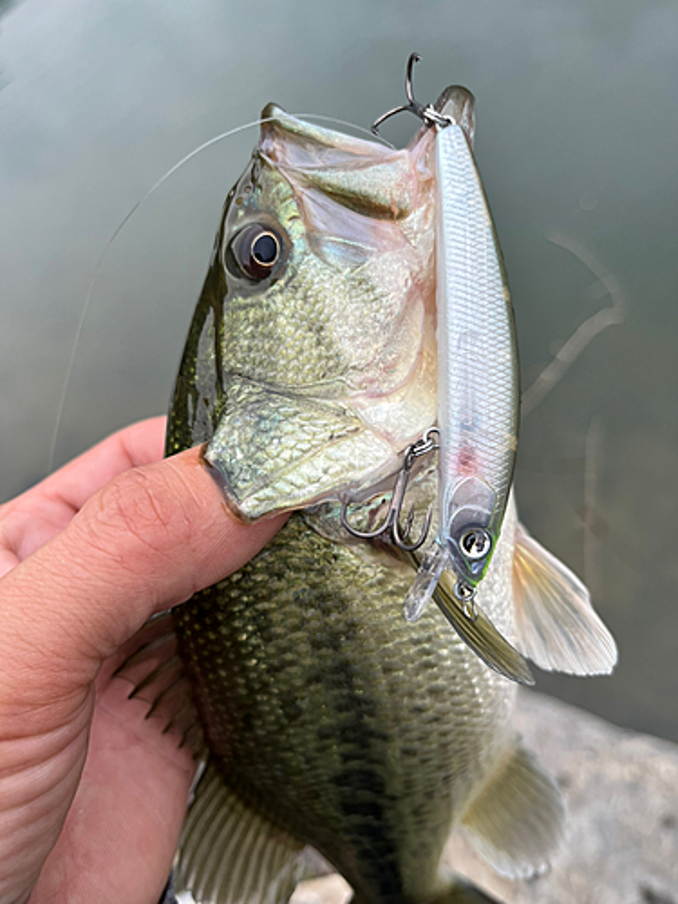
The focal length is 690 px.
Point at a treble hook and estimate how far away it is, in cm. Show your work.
Location: (398, 503)
Opposite edges: (384, 536), (433, 427)
Size in the image = sqrt((433 - 384)**2 + (536 - 427)**2) = 120 px
Physical size ~ 2.7 cm
Depth = focal length * physical size / size in the image = 690 * 2.7 / 120 = 15.5 cm
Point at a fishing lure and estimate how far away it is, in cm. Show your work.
Location: (465, 369)
Opposite edges: (416, 55), (470, 613)
Size in the image = sqrt((470 - 416)**2 + (613 - 55)**2) = 561 px
Physical size ~ 11.8 cm
Depth = focal length * physical size / size in the image = 690 * 11.8 / 561 = 14.5 cm
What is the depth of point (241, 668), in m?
0.184
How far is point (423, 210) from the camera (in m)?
0.166
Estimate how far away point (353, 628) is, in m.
0.176
